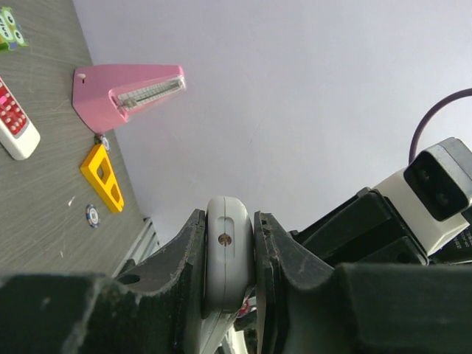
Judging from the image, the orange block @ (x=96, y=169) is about 0.12 meters long.
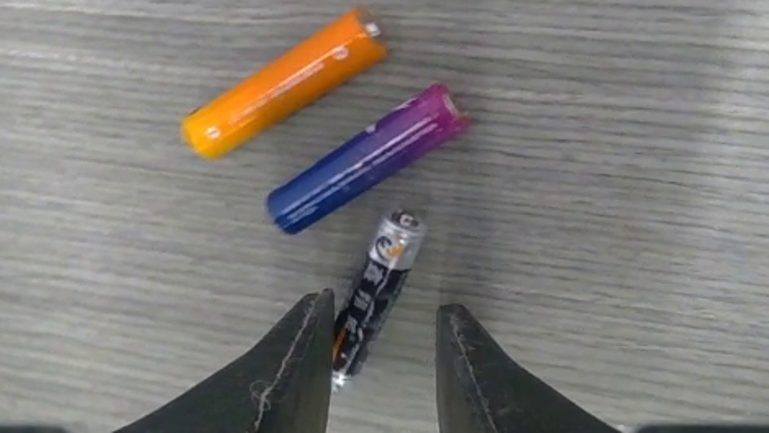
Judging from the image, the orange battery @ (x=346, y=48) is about 0.04 meters long.
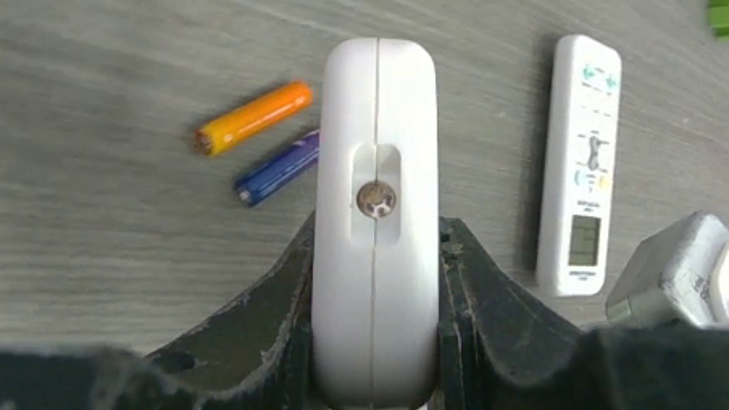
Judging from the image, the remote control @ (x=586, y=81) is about 0.13 meters long.
